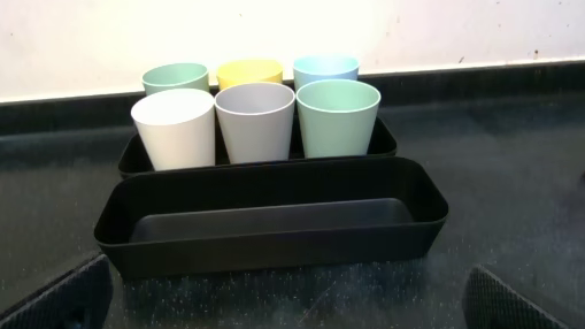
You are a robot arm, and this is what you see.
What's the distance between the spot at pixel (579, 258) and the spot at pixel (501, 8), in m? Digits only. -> 0.322
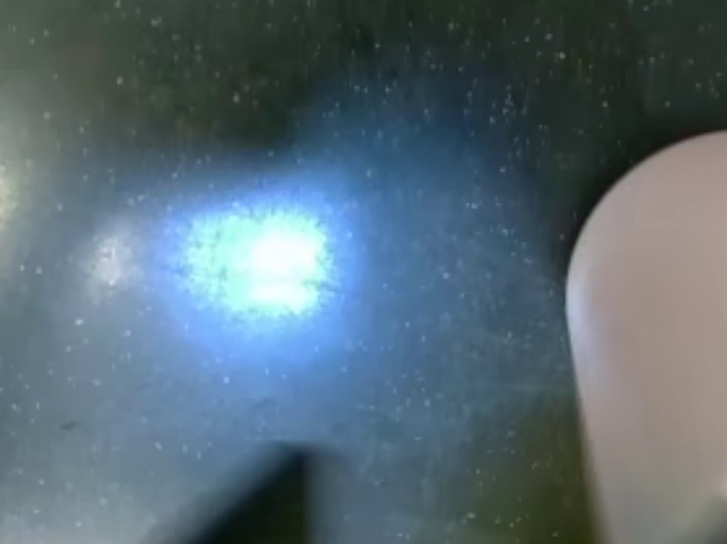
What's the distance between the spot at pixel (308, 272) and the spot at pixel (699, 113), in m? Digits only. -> 0.076
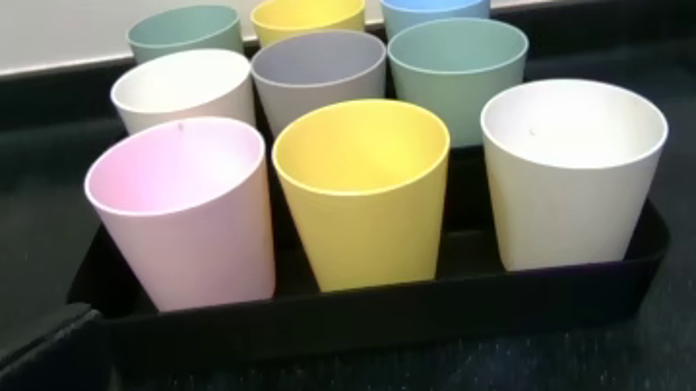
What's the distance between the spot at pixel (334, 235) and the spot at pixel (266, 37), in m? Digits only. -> 0.195
